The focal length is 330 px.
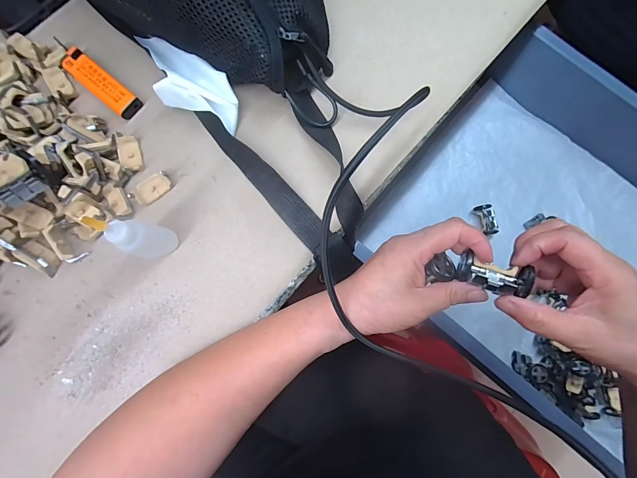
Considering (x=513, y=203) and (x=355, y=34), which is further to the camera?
(x=513, y=203)

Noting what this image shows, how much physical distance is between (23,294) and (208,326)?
6.64 inches

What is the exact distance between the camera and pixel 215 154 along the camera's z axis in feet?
0.973

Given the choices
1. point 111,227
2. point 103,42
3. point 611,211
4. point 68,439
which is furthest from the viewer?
point 611,211

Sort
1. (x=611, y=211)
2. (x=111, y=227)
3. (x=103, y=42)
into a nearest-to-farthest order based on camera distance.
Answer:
(x=111, y=227) → (x=103, y=42) → (x=611, y=211)

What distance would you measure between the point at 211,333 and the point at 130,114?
0.211m

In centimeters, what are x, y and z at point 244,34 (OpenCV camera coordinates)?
(-5.6, -15.5, 25.0)

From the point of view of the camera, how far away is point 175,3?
256 millimetres

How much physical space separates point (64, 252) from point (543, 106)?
69.3cm

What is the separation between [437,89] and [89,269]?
13.74 inches

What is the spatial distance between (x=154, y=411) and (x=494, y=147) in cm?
59.5

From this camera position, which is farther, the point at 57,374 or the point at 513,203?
the point at 513,203

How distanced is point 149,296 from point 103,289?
0.137 ft

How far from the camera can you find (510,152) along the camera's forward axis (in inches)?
22.03

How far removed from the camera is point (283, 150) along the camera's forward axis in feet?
0.971

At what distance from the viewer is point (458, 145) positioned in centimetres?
55.7

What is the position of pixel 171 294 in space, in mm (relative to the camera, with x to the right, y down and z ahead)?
(-126, 48, 283)

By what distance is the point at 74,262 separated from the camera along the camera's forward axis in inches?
11.25

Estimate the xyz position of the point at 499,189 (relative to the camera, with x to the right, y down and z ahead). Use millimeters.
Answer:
(304, -83, 551)

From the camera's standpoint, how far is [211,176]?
296 millimetres

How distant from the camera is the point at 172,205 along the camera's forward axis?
0.957 ft

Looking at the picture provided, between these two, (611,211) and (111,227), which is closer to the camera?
(111,227)

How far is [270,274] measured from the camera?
0.279m
